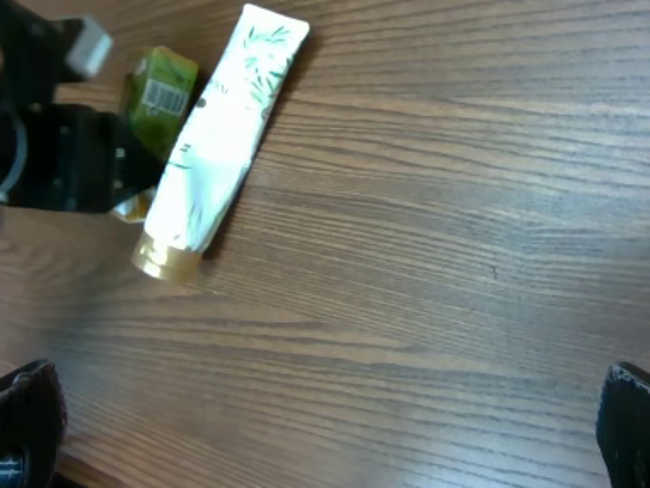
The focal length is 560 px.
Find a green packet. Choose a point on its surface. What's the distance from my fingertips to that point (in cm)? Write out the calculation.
Where the fingertips would meet: at (326, 392), depth ≈ 9.5 cm
Green packet: at (159, 86), depth ≈ 41.6 cm
Ahead = object depth - fingertip depth = 41.6 - 9.5 = 32.1 cm
Right of the fingertips ≈ -12.6 cm
Down from the fingertips ≈ -11.2 cm
Total distance = √(ahead² + right² + down²) = √(32.1² + (-12.6)² + (-11.2)²) = 36.3 cm
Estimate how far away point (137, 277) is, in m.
0.484
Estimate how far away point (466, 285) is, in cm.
35.1
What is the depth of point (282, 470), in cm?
40.8
